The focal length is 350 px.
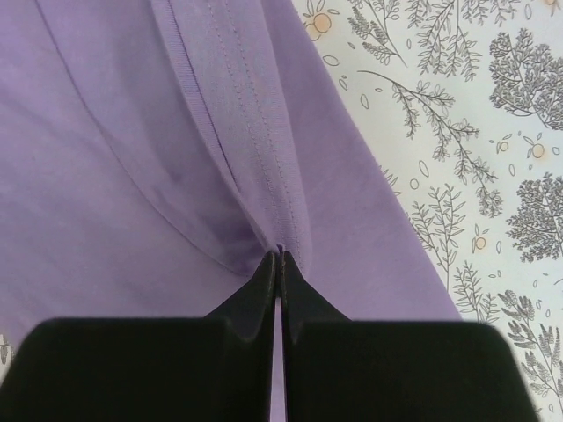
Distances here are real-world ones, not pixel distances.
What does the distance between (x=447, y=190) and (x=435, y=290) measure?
0.07 metres

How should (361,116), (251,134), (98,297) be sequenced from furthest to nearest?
1. (361,116)
2. (98,297)
3. (251,134)

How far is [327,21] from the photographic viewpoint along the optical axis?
19.7cm

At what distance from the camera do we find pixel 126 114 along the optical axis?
0.17 m

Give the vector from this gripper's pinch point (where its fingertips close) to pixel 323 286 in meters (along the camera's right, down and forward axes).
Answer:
(0.026, 0.024, 0.058)

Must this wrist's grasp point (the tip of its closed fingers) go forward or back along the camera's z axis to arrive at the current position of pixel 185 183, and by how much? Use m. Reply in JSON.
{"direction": "forward", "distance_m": 0.025}

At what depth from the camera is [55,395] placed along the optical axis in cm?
3.0

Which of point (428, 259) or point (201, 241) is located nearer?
point (201, 241)

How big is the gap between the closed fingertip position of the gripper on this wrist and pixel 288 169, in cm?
4.0

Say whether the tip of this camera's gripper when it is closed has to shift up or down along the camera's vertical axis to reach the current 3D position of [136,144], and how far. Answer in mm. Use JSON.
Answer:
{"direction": "up", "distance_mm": 54}

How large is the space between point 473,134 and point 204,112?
16.8 centimetres

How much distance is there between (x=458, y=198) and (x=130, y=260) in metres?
0.20

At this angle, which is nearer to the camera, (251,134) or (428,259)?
(251,134)

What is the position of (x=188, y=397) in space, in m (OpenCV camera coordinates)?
(-0.008, 0.016, 0.030)

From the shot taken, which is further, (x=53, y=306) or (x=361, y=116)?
(x=361, y=116)

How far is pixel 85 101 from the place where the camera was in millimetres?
168

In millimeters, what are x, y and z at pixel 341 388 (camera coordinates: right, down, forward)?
(5, 15, 30)

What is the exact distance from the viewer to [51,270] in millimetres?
169

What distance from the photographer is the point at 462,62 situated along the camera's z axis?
0.21m

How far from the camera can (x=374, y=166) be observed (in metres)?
0.21

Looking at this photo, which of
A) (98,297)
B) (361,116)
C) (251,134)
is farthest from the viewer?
(361,116)

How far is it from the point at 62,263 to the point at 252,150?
111mm

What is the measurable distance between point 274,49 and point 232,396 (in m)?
0.18

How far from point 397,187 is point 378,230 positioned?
29 mm

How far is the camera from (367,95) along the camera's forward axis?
204 mm

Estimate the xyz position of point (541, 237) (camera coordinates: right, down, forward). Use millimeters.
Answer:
(176, 16, 232)

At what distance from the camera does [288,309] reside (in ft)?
0.28
